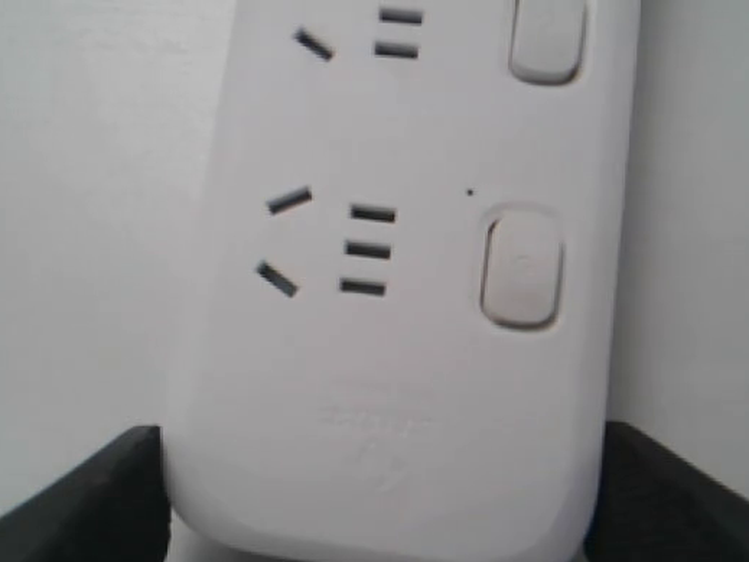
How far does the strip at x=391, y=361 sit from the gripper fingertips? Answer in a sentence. The distance from the fingertips to the strip at x=391, y=361 is 1.1 in.
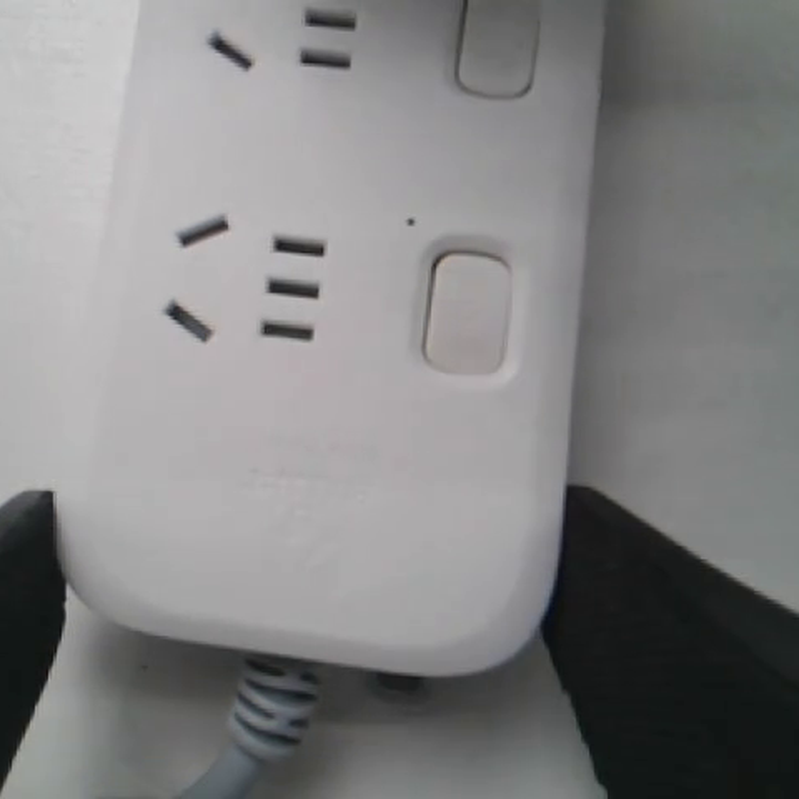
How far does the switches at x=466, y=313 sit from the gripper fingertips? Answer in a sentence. The distance from the fingertips to the switches at x=466, y=313 is 1.8 in.
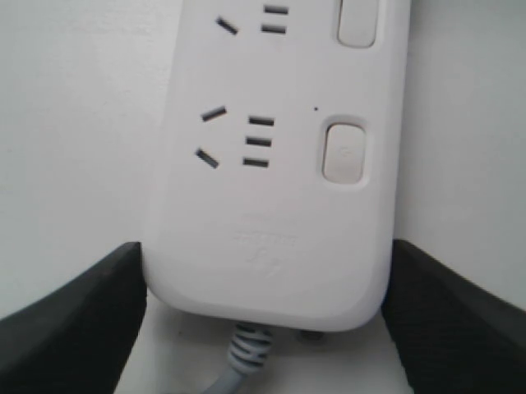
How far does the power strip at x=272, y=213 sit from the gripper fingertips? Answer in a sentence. The distance from the fingertips to the power strip at x=272, y=213 is 1.1 in.
